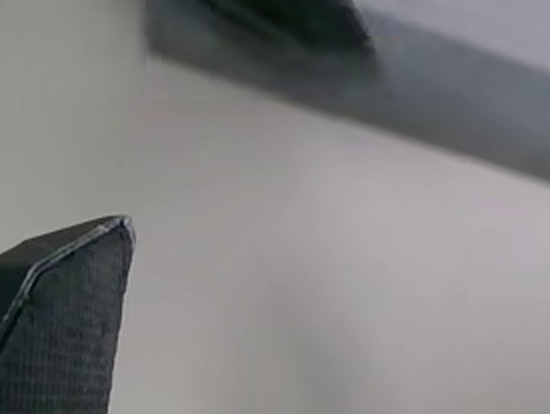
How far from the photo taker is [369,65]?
23.5 centimetres

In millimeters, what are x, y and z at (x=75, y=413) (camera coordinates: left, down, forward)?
(20, 21, 82)

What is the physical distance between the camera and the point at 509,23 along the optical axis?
0.283 m

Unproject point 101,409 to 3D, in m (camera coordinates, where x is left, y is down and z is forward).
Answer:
(0.020, 0.023, 0.091)

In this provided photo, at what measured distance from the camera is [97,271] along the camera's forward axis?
0.294 feet

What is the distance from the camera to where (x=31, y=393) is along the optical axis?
7.1cm

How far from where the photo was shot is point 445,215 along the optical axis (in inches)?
8.78

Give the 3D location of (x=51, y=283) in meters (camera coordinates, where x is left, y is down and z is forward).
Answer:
(0.021, 0.007, 0.077)

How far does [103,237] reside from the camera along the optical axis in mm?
91

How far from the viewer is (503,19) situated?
0.285 meters

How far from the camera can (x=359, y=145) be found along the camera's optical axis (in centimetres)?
23.5

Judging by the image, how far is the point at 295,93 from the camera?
9.52 inches
